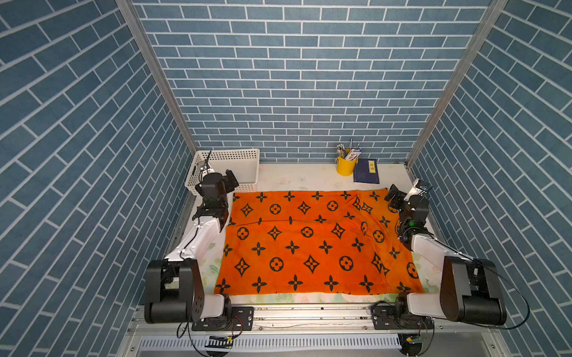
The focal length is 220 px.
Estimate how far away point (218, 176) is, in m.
0.668
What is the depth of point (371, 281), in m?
0.830
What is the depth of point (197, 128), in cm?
109.8
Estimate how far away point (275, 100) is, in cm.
97.3
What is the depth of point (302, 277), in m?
0.844
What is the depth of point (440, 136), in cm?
101.1
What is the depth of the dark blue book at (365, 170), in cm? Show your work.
Edge pixels: (352, 170), (378, 170)
Physical span: about 14.2 cm
Apparent span = 378 - 352 = 26 px
Distance = focal length * physical span / apparent span = 220 * 14.2 / 26 = 120.2 cm
